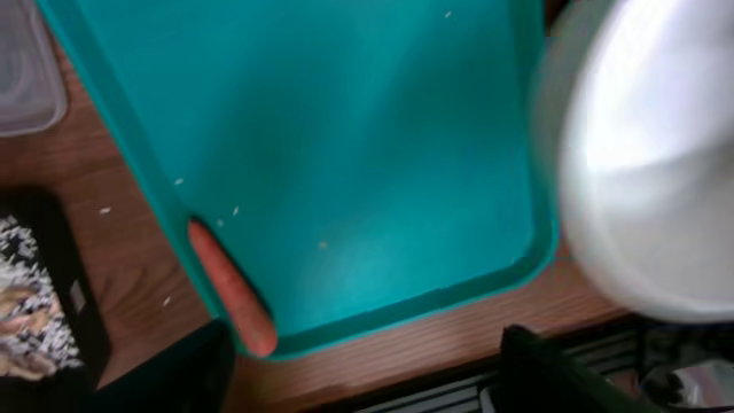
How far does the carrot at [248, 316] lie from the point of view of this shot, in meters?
approximately 0.300 m
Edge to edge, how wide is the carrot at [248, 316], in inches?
approximately 0.9 in
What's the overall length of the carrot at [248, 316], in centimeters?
approximately 12.5 cm
